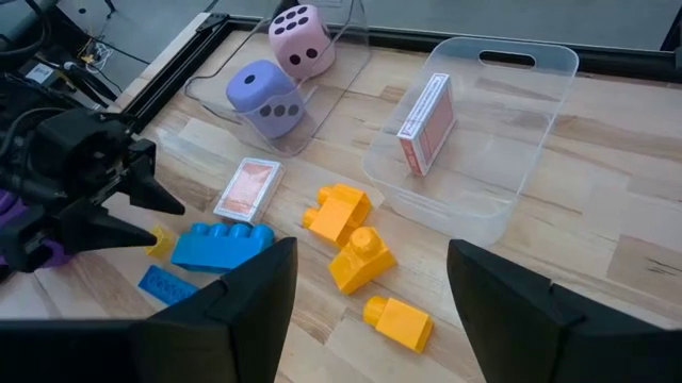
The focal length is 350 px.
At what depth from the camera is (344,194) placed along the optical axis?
38.4 centimetres

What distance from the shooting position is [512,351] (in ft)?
0.238

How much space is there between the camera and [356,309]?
34.6 cm

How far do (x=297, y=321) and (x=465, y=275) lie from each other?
30.1cm

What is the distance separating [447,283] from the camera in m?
0.329

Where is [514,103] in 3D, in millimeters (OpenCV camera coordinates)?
(203, -105, 404)

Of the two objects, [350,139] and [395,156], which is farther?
[350,139]

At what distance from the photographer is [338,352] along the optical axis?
1.085 feet

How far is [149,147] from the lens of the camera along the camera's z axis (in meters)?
0.412

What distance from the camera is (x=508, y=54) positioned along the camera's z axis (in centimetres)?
36.5

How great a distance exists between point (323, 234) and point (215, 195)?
0.705 feet

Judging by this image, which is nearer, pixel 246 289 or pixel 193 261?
pixel 246 289

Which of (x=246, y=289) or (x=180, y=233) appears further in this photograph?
(x=180, y=233)

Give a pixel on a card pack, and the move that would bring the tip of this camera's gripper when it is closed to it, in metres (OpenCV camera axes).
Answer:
(426,122), offset (0.077, -0.090, 0.247)

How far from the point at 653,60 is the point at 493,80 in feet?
0.499

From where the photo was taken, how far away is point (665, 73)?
34.8 cm

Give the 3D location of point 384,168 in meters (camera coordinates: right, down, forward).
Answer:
(0.052, -0.029, 0.422)

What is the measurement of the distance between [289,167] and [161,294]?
0.745 feet
